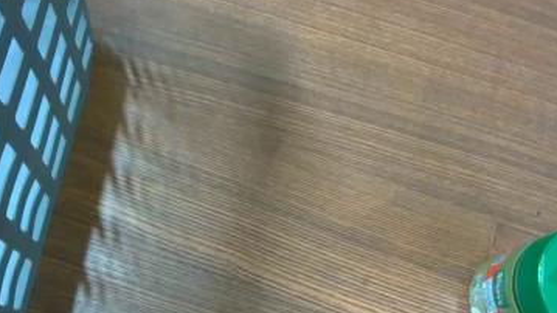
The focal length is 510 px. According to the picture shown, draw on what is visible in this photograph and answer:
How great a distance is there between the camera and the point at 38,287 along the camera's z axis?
1.015 ft

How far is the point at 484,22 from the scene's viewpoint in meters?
0.420

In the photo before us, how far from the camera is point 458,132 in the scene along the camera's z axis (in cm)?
37.7

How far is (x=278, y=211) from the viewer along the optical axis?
341mm

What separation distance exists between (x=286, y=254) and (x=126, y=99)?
159mm

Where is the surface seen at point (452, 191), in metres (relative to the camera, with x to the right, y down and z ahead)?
(0.125, 0.025, 0.358)

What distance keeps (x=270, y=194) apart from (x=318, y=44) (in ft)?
0.428

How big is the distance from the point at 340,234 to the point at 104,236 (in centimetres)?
15.5

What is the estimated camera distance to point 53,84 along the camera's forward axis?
0.868 feet

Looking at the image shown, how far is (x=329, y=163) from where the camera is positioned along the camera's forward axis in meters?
0.358

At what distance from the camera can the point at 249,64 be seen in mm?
385

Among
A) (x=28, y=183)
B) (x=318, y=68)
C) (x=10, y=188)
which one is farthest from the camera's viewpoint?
(x=318, y=68)

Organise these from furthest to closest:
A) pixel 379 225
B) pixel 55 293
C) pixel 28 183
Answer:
1. pixel 379 225
2. pixel 55 293
3. pixel 28 183

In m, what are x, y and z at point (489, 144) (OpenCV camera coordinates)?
(0.159, -0.008, 0.375)

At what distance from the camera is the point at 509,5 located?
430 mm

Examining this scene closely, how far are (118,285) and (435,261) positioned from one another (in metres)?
0.209

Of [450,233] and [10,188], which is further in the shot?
[450,233]

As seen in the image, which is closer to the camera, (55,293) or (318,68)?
(55,293)

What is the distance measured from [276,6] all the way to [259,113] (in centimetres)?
9.7

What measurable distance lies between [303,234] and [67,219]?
155 mm

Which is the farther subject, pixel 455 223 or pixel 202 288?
pixel 455 223

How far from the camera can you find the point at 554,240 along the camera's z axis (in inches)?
10.20

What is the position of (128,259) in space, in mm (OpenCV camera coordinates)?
(-96, 66, 321)
